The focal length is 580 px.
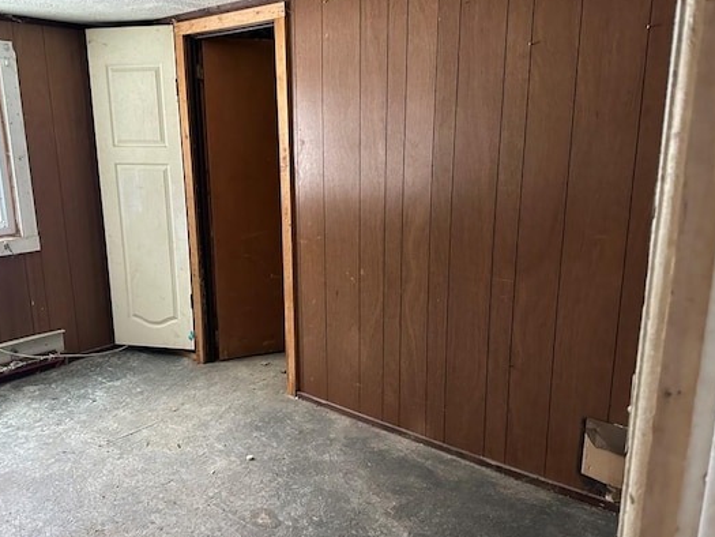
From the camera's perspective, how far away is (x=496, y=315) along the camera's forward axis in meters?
2.53

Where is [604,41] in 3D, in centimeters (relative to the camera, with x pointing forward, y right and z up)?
(209, 86, 80)

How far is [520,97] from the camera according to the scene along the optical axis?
2299mm

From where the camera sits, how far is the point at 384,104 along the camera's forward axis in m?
2.69

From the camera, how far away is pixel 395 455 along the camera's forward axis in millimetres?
2768

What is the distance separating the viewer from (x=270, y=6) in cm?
299

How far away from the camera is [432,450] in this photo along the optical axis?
282 centimetres

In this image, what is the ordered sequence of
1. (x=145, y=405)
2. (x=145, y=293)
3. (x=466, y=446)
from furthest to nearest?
(x=145, y=293)
(x=145, y=405)
(x=466, y=446)

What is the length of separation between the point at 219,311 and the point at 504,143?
2.27m

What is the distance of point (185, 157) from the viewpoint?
3.61 meters

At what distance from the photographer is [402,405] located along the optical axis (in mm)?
2935

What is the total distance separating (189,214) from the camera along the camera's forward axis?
12.1ft

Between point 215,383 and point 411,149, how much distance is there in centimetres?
192

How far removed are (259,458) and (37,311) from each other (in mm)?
1952

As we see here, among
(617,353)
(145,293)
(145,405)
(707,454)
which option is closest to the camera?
(707,454)

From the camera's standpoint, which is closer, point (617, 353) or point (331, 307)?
point (617, 353)

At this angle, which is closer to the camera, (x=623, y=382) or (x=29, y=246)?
(x=623, y=382)

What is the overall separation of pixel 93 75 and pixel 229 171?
1070 millimetres

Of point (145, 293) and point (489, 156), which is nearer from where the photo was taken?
point (489, 156)

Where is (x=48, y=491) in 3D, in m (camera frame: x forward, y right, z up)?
(2.44, -1.34, -0.96)

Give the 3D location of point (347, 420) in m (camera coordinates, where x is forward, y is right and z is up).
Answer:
(3.12, -0.05, -0.82)

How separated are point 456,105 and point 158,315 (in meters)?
2.52

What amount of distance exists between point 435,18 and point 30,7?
225 cm
